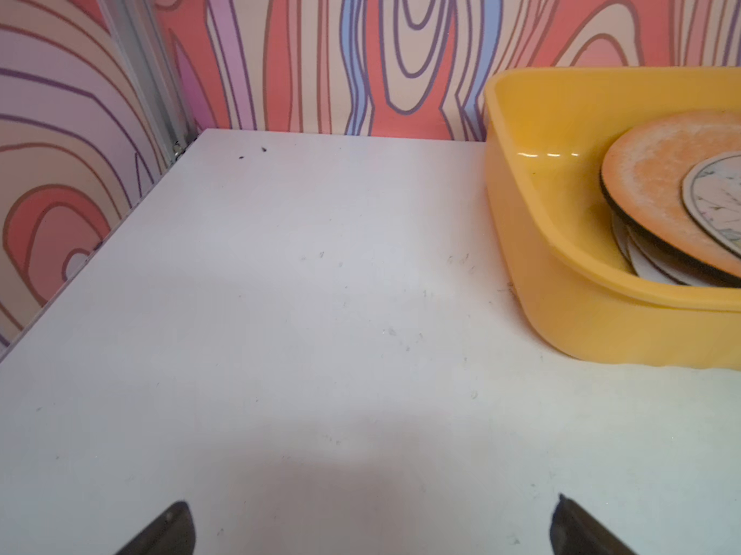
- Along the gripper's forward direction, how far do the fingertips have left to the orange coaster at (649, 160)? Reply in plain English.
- About 246 mm along the axis.
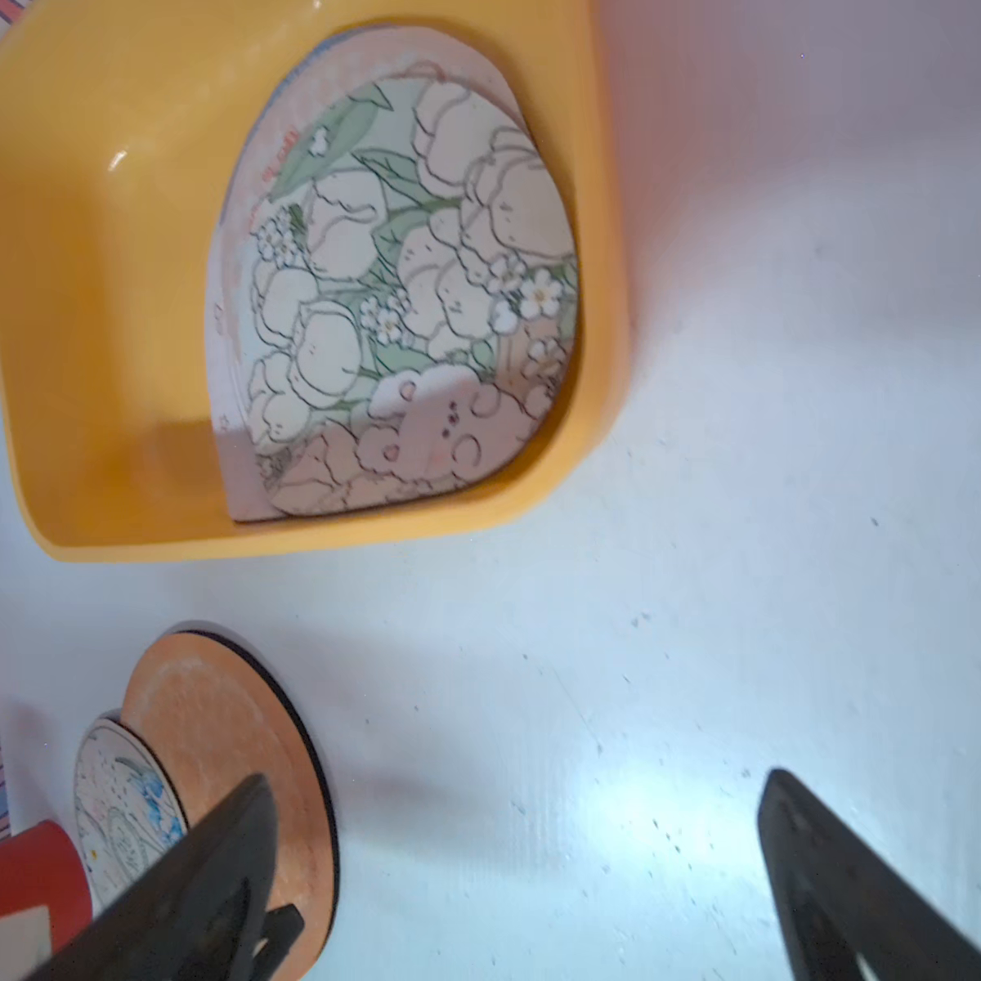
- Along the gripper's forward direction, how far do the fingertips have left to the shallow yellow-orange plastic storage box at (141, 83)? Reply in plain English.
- About 298 mm along the axis.
